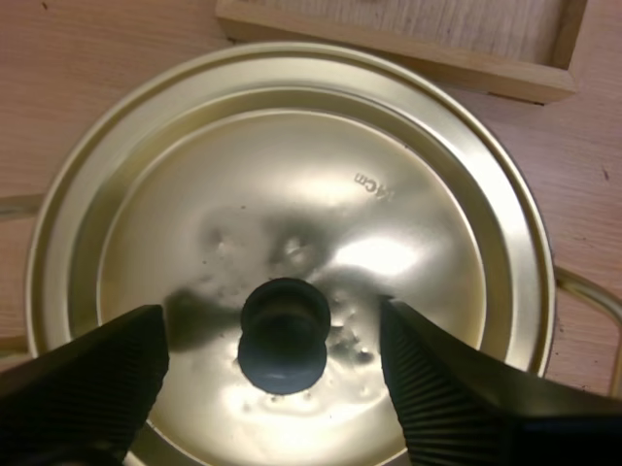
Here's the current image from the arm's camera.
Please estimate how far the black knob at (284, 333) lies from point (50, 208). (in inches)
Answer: 3.2 inches
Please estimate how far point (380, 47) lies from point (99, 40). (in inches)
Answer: 5.3 inches
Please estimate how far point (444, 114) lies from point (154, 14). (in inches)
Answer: 5.9 inches
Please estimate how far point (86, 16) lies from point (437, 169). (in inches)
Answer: 7.1 inches
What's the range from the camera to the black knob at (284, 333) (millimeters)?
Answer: 98 millimeters
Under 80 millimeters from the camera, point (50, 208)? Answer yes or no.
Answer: No
